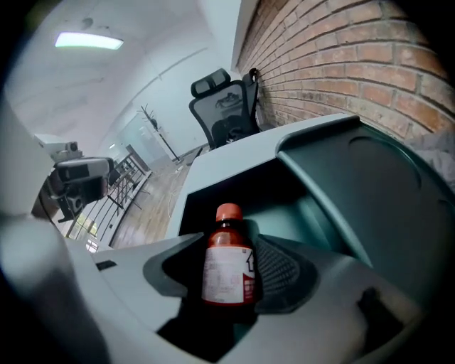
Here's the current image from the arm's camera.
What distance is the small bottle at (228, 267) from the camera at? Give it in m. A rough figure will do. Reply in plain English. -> The small bottle at (228, 267) is at a depth of 0.07 metres.
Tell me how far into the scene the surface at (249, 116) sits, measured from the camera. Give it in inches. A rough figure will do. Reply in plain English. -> Relative to the camera, the surface at (249, 116) sits at a depth of 33 inches.
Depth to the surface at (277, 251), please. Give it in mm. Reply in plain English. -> The distance from the camera to the surface at (277, 251) is 62 millimetres.
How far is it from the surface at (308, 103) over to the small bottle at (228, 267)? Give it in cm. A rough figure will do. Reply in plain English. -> The Euclidean distance from the surface at (308, 103) to the small bottle at (228, 267) measures 75 centimetres.
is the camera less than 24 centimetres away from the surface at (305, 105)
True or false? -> false
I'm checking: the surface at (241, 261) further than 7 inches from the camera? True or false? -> false
